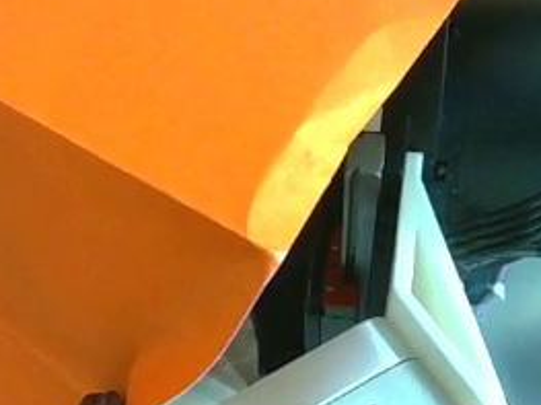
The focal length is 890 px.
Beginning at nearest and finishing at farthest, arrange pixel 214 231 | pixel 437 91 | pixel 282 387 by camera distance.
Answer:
pixel 214 231 < pixel 282 387 < pixel 437 91

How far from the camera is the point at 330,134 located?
0.116 metres

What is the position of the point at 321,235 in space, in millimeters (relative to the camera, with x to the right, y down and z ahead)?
(10, 7, 195)

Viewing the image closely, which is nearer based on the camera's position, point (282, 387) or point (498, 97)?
point (282, 387)

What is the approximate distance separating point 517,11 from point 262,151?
0.318ft

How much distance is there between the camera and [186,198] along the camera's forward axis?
11.0 centimetres

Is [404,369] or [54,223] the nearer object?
[54,223]

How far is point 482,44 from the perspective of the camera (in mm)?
187

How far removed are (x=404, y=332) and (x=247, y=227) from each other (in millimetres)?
49

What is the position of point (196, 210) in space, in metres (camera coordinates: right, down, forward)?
(-0.009, 0.001, 0.110)

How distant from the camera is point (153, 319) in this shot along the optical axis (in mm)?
123

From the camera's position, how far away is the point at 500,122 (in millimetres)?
185

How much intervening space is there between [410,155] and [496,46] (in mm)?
38

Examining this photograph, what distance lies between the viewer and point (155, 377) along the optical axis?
129 mm

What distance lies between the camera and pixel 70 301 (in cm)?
12.9

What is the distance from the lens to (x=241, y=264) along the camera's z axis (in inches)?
4.36

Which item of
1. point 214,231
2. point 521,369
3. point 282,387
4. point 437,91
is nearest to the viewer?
point 214,231

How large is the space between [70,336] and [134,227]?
29 millimetres

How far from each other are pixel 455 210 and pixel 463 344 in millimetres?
54

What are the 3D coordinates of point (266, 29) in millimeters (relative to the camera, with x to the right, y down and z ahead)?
(-1, -23, 122)

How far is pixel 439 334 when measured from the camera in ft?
0.474

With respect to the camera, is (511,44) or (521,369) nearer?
(511,44)

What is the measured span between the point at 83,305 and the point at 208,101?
0.119ft
